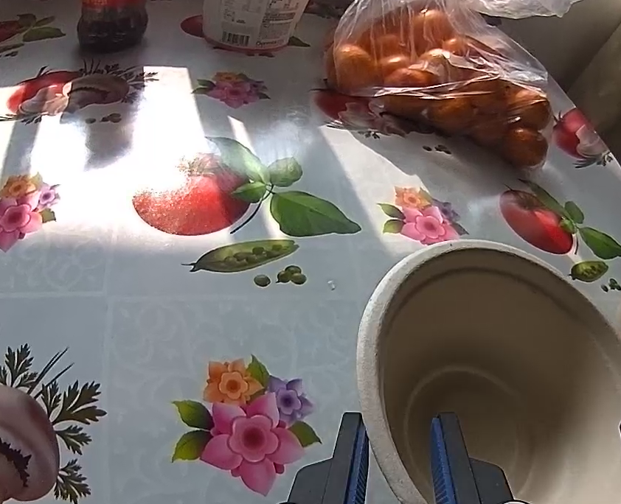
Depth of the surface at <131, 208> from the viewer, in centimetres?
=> 23.4 cm.
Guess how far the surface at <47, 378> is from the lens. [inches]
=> 6.5 in.
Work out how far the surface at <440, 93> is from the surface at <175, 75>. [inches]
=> 8.2 in.
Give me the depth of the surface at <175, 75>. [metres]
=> 0.332 m.
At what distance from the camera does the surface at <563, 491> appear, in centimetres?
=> 14.2 cm.
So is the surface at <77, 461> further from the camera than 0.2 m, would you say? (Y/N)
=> N.
